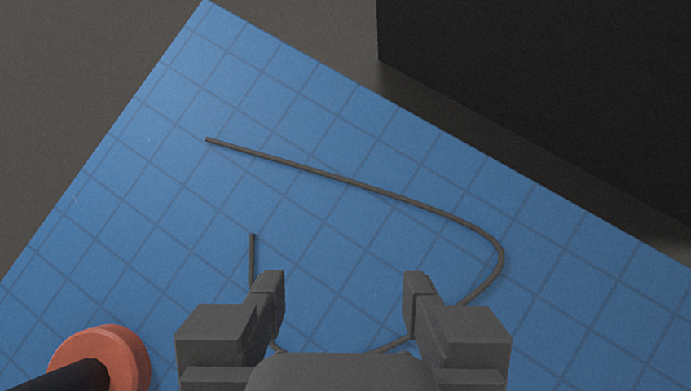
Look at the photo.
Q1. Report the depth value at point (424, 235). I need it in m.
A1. 0.295 m.

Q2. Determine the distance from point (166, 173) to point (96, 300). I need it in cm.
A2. 13.8 cm.

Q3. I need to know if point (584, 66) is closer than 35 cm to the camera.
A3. No.

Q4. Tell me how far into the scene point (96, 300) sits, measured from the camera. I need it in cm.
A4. 32.2 cm.

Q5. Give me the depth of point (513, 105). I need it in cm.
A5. 81.9 cm.

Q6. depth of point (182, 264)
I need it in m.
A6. 0.317 m.

